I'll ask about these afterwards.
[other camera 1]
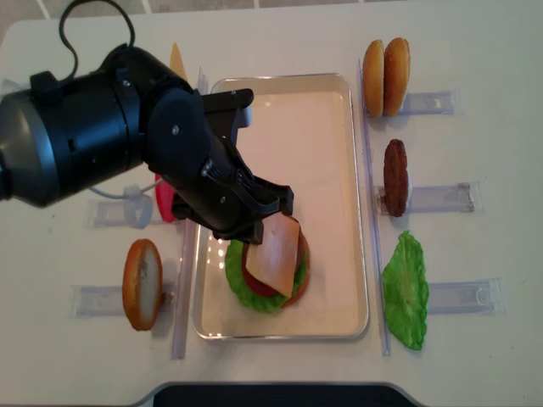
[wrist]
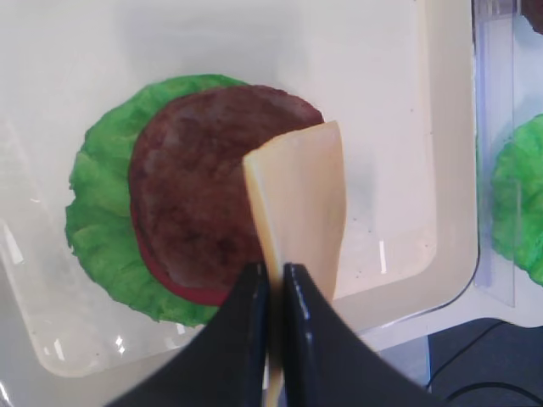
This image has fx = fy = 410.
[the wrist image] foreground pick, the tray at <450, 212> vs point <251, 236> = Point <251, 236>
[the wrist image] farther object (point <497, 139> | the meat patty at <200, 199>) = Point <497, 139>
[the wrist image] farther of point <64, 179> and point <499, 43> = Point <499, 43>
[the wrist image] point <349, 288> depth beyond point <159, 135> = 8.8 centimetres
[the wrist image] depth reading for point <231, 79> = 18.1 centimetres
